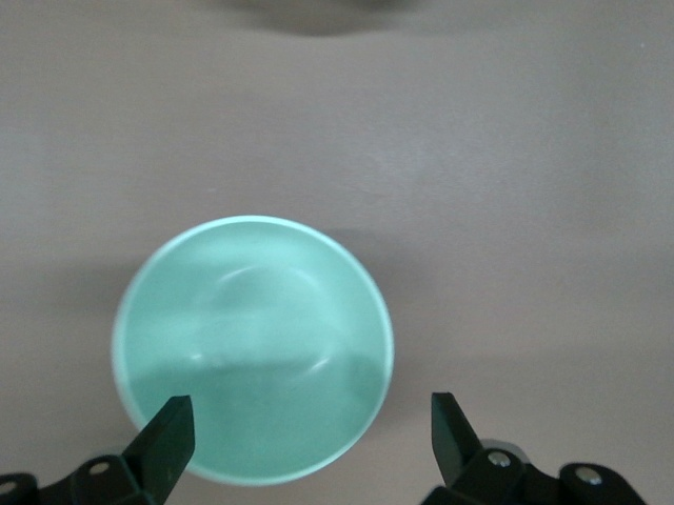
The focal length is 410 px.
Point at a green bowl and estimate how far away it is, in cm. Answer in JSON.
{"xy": [253, 347], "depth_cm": 23.1}
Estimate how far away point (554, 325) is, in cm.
24.3
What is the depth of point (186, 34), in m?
0.228
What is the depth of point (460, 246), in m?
0.239
